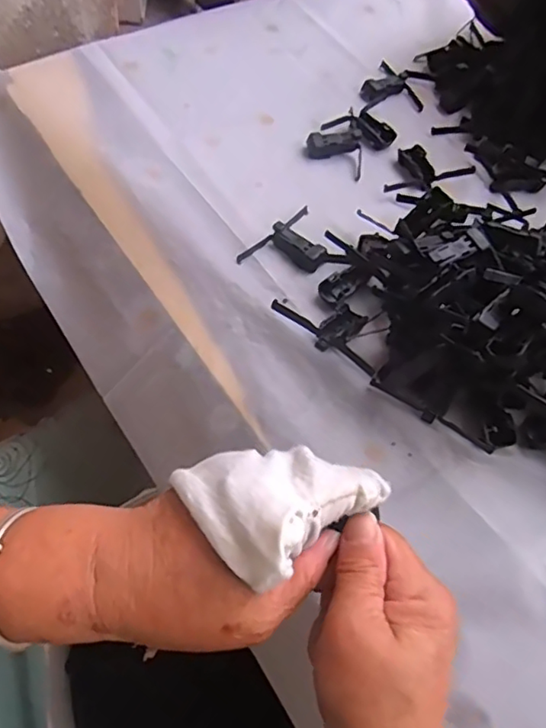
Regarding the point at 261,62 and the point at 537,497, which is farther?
the point at 261,62

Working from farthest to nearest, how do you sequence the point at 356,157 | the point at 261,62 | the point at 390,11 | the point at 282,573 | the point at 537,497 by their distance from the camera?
the point at 390,11 > the point at 261,62 > the point at 356,157 > the point at 537,497 > the point at 282,573

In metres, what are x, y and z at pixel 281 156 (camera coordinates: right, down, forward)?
(0.008, -0.187, 0.519)

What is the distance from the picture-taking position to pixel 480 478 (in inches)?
14.12

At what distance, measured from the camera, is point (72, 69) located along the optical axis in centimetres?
55.9

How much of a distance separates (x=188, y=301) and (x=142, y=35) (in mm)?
370

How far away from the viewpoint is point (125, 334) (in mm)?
430

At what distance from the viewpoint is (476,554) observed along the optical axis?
332 millimetres

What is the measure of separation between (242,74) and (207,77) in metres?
0.04

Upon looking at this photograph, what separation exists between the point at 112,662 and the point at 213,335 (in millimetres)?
350

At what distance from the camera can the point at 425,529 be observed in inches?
13.38

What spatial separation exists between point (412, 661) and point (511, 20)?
658 mm

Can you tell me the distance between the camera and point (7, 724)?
423 millimetres

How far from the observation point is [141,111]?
53.1cm

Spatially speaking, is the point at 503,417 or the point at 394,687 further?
the point at 503,417

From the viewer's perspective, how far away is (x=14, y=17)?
0.59m

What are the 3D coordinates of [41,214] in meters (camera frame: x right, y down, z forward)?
(-0.193, -0.124, 0.480)

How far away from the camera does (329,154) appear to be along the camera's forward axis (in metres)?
0.52

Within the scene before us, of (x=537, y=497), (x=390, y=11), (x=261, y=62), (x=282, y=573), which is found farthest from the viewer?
(x=390, y=11)

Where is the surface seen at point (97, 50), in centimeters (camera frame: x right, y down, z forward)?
(-17.7, -31.5, 58.1)

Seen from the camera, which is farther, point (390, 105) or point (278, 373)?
point (390, 105)

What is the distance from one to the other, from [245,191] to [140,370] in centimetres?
18.3

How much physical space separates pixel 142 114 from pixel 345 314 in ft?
0.94
